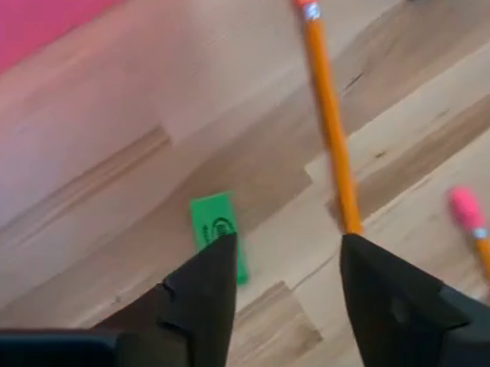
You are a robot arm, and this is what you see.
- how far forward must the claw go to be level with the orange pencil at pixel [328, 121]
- Looks like 107 mm.
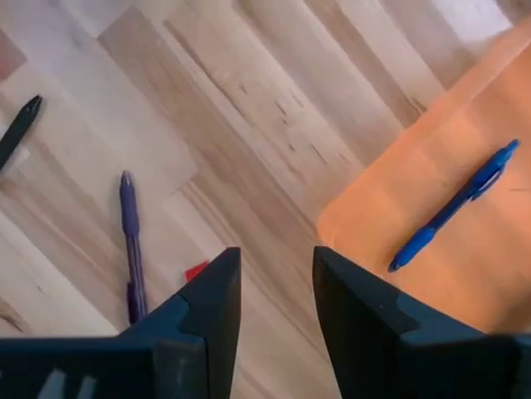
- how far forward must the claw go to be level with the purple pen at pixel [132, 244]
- Looks like 137 mm.
